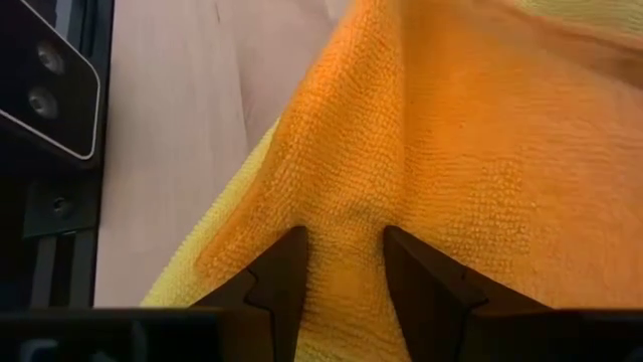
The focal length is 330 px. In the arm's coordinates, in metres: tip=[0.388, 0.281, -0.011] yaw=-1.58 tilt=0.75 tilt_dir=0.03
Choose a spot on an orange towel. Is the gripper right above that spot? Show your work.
Orange towel: at (345, 226)
Going straight down, the gripper lands at: (350, 238)
Error right in the image ≈ -0.002 m
Error up in the image ≈ 0.003 m
Image right, in the arm's axes = (cos(yaw), sin(yaw)) = (cos(-1.58), sin(-1.58)) = (-0.009, -1.000)
Image up, in the arm's axes = (-sin(yaw), cos(yaw)) = (1.000, -0.009)
Move = error right * image right + error up * image up = -0.002 * (-0.009, -1.000) + 0.003 * (1.000, -0.009) = (0.003, 0.002) m
Goal = tip + move = (0.388, 0.281) + (0.003, 0.002) = (0.391, 0.283) m
Length of the move = sqrt(0.003^2 + 0.002^2) = 0.004 m
Lined up (within 0.02 m)? 0.004 < 0.02, so yes
